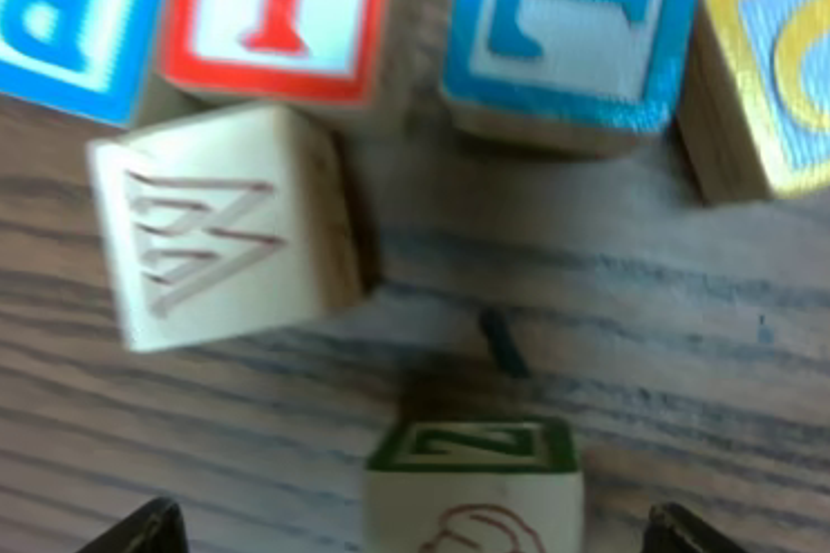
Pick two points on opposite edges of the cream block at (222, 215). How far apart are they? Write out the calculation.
True size ≈ 3.0 cm
Edges: (203, 115), (245, 333)
Size in pixels = sqrt((245 - 203)^2 + (333 - 115)^2) = 222 px
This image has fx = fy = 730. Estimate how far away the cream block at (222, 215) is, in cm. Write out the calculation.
Distance from the camera = focal length * true size / size in pixels = 730 * 3.0 / 222 = 9.9 cm
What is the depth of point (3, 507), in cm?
13.9
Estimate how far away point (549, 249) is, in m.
0.123
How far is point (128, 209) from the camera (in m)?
0.100
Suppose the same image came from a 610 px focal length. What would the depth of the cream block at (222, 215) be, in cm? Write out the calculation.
Distance from the camera = focal length * true size / size in pixels = 610 * 3.0 / 222 = 8.2 cm
